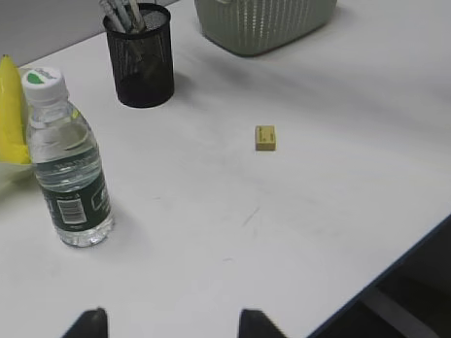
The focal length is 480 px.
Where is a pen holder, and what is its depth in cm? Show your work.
Pixel: (142, 60)
Opposite edges: (112, 61), (170, 50)
Size in pixels = √((170 - 112)² + (61 - 50)²) = 59 px
True size ≈ 7.3 cm
Distance from the camera = focal length · true size / size in pixels = 480 · 7.3 / 59 = 59.4 cm
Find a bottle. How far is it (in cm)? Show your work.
Pixel: (61, 143)
Opposite edges: (33, 164), (97, 148)
Size in pixels = √((97 - 33)² + (164 - 148)²) = 66 px
True size ≈ 5.4 cm
Distance from the camera = focal length · true size / size in pixels = 480 · 5.4 / 66 = 39.3 cm
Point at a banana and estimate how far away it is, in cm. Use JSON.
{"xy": [12, 151], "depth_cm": 51.2}
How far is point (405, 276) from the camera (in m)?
1.232
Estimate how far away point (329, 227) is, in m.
0.457
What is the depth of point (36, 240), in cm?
47.9
